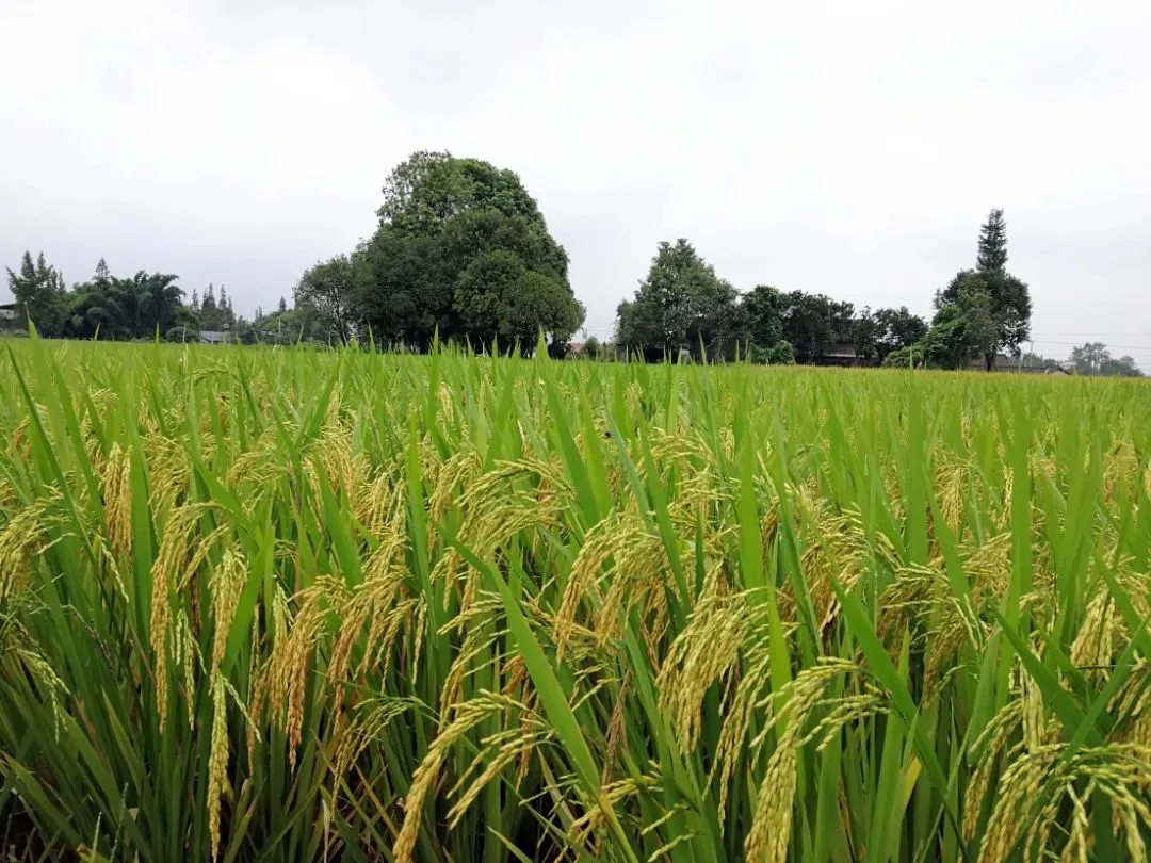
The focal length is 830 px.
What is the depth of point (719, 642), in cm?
80.4
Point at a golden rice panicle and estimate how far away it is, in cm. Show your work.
Position in the image: (298, 657)
Opposite edges: (289, 763), (324, 576)
Span in pixels = √((324 - 289)² + (763 - 576)²) = 190 px
True span ≈ 19.0 cm
Depth = focal length × true span / span in pixels = 830 × 19.0 / 190 = 83.0 cm
